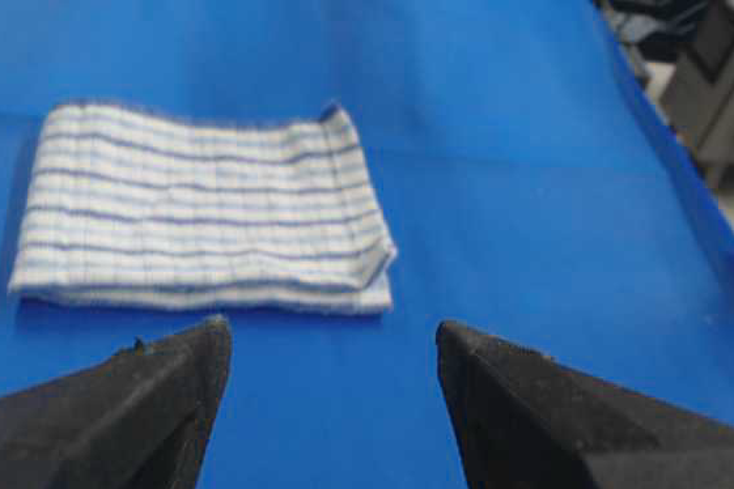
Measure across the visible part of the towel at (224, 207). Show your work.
Real span ≈ 18.0 cm
Endpoints: (27, 202), (380, 211)
Apparent span = √((380 - 27)² + (211 - 202)²) = 353 px
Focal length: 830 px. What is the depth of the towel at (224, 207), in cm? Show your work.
Depth = focal length × real span / apparent span = 830 × 18.0 / 353 = 42.3 cm
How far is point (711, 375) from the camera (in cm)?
42.4
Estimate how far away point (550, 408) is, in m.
0.108
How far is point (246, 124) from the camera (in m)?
0.491
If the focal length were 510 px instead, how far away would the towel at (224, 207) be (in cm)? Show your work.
Depth = focal length × real span / apparent span = 510 × 18.0 / 353 = 26.0 cm
